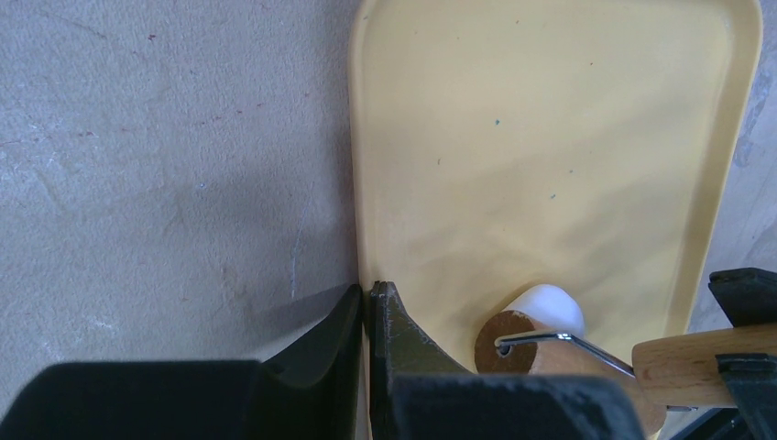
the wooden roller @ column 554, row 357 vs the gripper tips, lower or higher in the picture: Lower.
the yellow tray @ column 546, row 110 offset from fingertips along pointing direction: 6 centimeters.
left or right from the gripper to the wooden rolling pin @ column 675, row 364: Right.
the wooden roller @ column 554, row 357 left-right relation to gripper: Right.
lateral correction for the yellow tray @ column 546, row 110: Right.
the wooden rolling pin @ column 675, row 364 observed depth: 13 centimeters.
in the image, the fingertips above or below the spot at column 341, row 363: Above.
